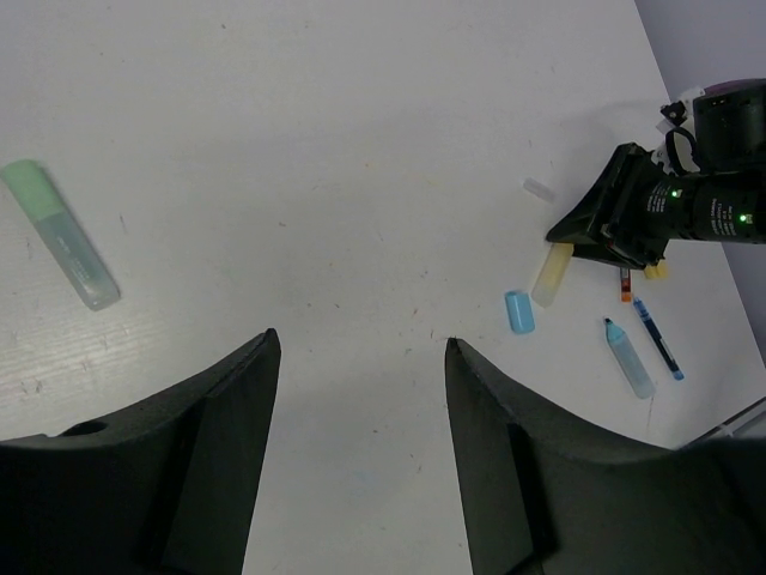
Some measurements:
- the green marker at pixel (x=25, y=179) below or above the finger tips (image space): above
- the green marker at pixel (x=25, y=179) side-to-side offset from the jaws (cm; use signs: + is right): -25
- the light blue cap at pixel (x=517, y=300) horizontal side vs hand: right
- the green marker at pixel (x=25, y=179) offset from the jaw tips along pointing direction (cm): 19
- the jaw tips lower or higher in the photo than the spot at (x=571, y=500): higher
